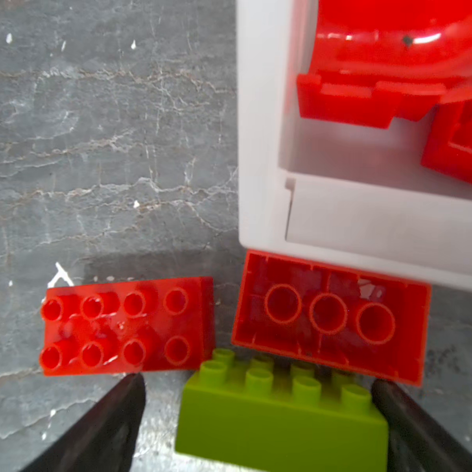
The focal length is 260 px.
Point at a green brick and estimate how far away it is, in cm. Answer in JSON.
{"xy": [262, 417], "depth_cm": 8.2}
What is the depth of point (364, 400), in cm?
8.5
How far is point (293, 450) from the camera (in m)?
0.080
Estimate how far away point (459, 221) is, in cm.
7.1
